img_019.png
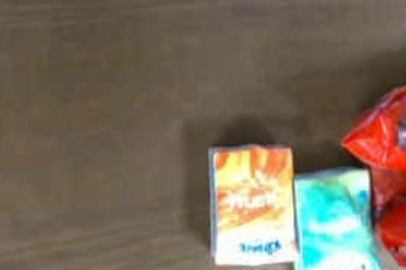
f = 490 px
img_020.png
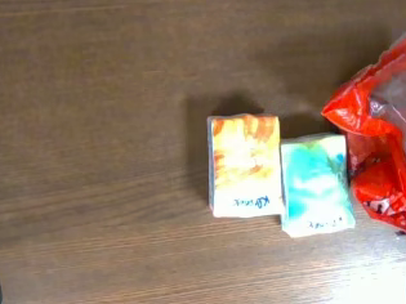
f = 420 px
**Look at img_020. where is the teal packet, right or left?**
right

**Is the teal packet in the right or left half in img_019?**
right

